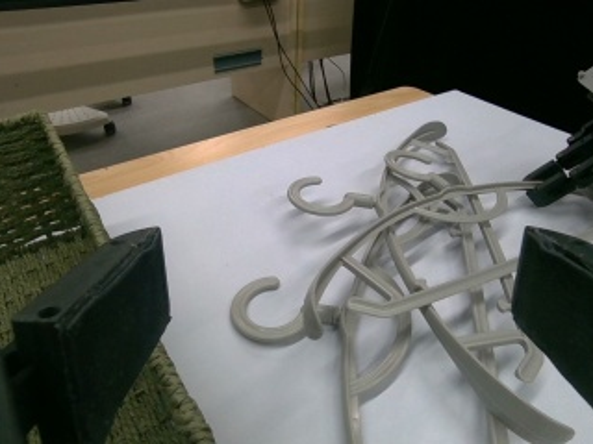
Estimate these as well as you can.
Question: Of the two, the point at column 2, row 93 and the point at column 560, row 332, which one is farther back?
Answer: The point at column 2, row 93 is more distant.

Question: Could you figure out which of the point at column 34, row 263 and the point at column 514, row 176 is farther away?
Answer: The point at column 514, row 176 lies farther out.

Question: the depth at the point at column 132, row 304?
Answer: 7.7 cm from the camera.

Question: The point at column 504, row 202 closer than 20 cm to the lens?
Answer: no

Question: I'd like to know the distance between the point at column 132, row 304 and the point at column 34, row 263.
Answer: Estimated: 31.9 cm.

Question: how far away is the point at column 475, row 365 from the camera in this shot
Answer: Somewhere near 23.8 cm.

